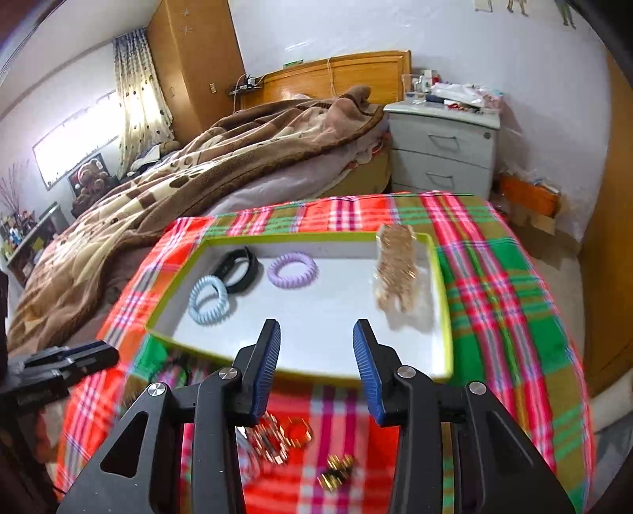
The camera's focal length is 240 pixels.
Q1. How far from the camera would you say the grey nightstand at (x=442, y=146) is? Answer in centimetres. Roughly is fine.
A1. 65 centimetres.

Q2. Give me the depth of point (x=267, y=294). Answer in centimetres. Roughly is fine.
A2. 25 centimetres.

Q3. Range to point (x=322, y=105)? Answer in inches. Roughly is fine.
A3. 36 inches.

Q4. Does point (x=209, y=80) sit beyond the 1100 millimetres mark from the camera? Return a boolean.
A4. True

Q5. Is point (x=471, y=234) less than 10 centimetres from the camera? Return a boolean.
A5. False

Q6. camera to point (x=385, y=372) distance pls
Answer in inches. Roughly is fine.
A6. 3 inches.

